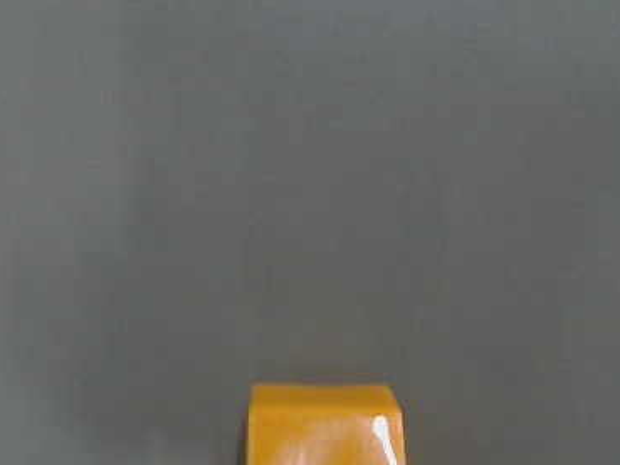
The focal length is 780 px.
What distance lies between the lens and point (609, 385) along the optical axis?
0.602 feet

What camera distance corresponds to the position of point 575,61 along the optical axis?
7.01 inches

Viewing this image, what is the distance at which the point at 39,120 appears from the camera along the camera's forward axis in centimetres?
17.5

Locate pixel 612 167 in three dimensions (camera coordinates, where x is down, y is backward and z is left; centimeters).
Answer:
(-1.5, -18.0, -6.8)

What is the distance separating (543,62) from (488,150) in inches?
0.93

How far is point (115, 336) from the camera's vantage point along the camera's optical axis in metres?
0.179

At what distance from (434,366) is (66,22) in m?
0.116

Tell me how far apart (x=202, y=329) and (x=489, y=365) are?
66 mm

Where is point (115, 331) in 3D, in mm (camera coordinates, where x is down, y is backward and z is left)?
(23, -179, 45)

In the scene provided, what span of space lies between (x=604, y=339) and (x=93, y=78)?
0.430 feet

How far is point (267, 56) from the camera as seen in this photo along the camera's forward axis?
17.6 centimetres

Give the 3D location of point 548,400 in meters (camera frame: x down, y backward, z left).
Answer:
(0.038, -0.183, -0.054)

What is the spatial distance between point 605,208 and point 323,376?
7.5 centimetres

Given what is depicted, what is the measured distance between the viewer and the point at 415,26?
0.176 m

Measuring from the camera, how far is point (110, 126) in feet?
0.577

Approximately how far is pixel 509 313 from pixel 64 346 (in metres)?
0.102

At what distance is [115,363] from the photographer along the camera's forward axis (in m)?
0.180

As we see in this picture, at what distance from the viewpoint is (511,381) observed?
183 mm
